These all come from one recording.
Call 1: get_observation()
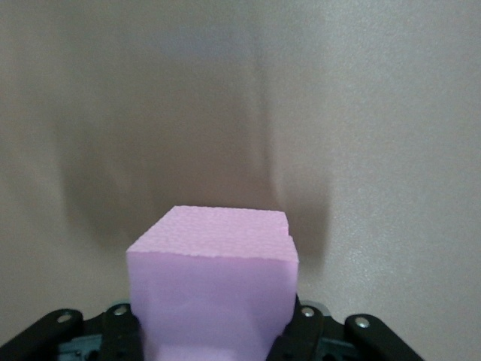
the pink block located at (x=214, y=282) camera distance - 0.097 metres.
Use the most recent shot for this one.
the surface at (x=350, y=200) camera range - 0.148 metres.
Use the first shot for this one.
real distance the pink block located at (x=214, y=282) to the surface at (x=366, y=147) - 0.098 metres.
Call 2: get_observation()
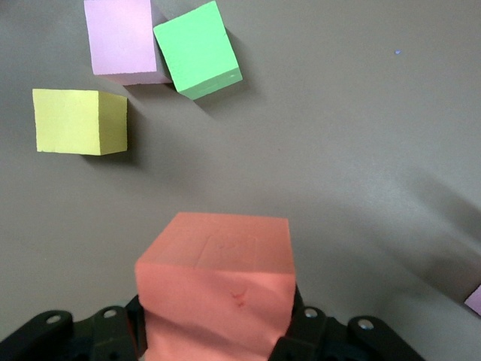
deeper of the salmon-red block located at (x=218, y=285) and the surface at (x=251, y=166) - The surface at (x=251, y=166).
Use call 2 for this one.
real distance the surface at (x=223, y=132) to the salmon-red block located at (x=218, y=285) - 0.240 metres.
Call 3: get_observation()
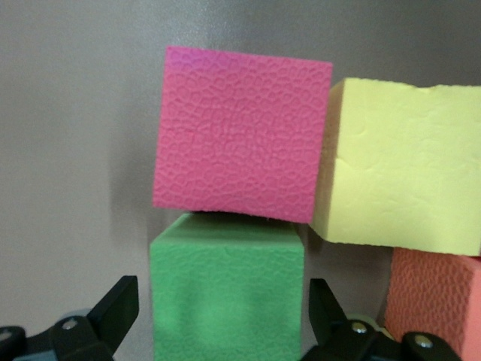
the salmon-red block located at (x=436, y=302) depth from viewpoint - 0.129 metres.
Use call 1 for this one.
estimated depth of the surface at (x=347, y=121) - 0.142 metres.
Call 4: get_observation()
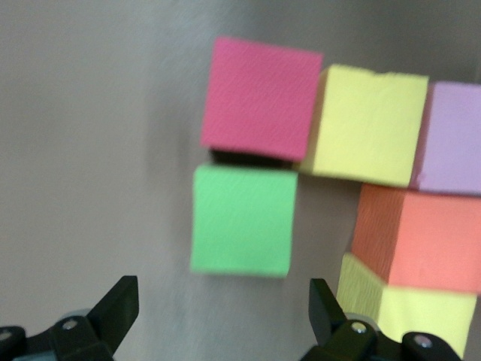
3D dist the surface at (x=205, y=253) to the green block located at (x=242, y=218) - 0.029 metres.
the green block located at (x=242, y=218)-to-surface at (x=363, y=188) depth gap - 0.060 metres.
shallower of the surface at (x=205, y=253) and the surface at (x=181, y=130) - The surface at (x=205, y=253).
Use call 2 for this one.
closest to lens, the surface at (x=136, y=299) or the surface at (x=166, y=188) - The surface at (x=136, y=299).
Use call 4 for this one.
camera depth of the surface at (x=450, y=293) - 0.180 metres.
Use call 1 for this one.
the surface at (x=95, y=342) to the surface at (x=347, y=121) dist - 0.141 metres.
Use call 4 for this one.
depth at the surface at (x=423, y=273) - 0.178 metres.
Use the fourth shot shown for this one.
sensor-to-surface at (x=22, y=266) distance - 0.226 metres.
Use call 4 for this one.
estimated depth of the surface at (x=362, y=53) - 0.221 metres.
